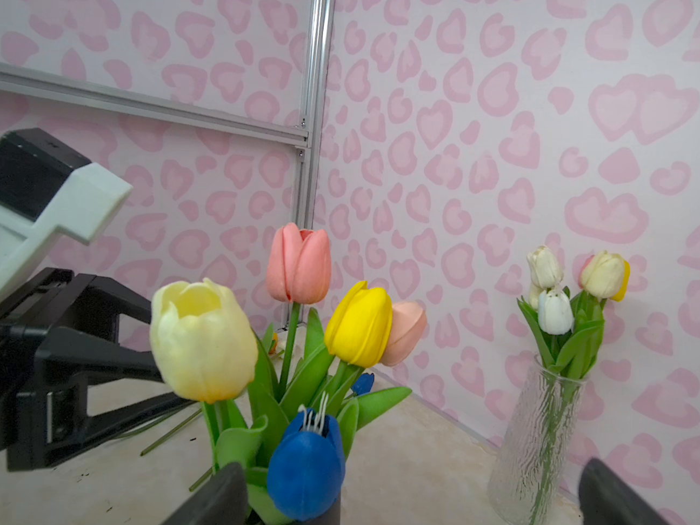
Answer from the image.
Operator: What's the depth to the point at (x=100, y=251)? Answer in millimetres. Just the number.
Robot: 654
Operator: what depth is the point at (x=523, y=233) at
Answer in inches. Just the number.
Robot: 20.5
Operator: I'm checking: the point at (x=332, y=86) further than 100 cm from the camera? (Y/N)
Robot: N
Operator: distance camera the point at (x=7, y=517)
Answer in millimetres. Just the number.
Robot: 415
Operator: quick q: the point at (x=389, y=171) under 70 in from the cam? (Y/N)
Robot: Y
